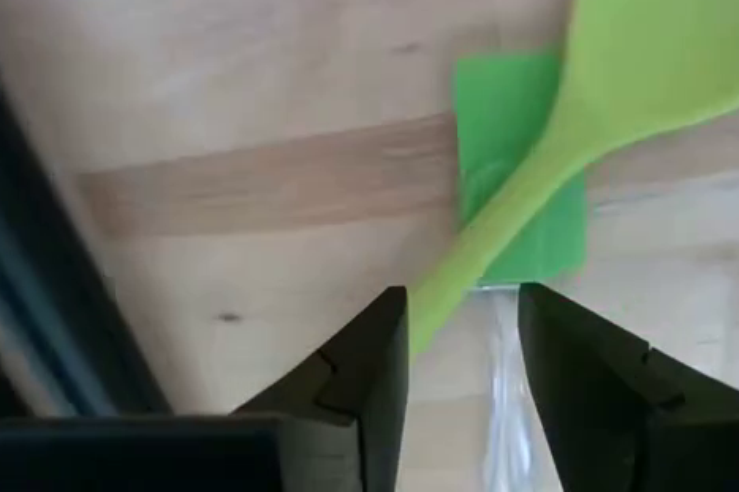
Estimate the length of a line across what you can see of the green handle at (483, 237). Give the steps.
Actual size ≈ 1.0 cm
Edges: (469, 225), (499, 252)
Apparent size = √((499 - 469)² + (252 - 225)²) = 40 px
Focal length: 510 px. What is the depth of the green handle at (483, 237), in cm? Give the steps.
Depth = focal length · actual size / apparent size = 510 · 1.0 / 40 = 12.8 cm
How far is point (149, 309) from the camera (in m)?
0.168
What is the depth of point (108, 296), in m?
0.164
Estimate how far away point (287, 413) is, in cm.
5.8
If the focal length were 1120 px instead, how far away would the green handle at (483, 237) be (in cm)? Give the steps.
Depth = focal length · actual size / apparent size = 1120 · 1.0 / 40 = 28.0 cm
